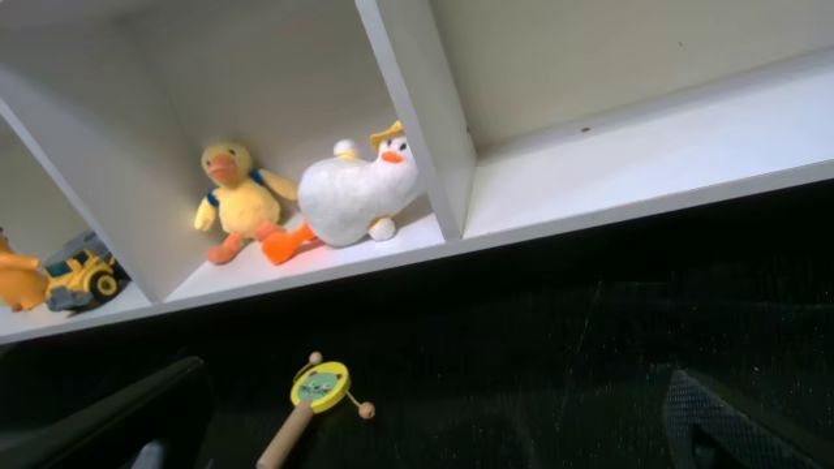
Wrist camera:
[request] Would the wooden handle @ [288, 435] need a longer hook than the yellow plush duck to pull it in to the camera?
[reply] no
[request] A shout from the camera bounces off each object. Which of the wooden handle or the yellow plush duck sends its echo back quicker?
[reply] the wooden handle
